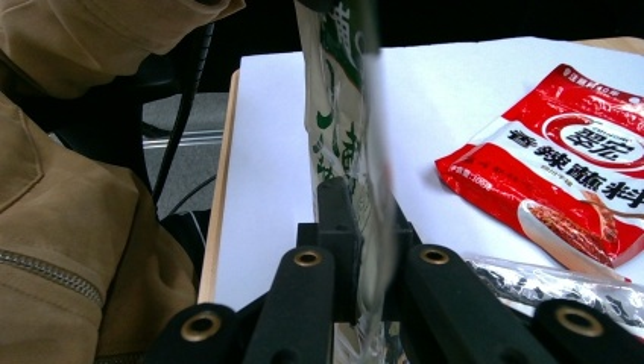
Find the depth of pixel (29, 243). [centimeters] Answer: The z-distance from the camera to pixel (29, 243) is 15.8 cm.
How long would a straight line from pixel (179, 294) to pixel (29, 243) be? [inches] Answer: Measured in 3D, the distance from pixel (179, 294) to pixel (29, 243) is 4.4 in.
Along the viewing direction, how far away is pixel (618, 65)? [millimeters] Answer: The camera is separated from pixel (618, 65) by 401 mm.
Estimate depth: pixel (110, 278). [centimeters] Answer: Measured from the camera, pixel (110, 278) is 19.1 cm away.
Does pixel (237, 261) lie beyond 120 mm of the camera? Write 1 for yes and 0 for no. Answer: 1
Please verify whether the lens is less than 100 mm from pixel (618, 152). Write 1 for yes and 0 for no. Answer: 0
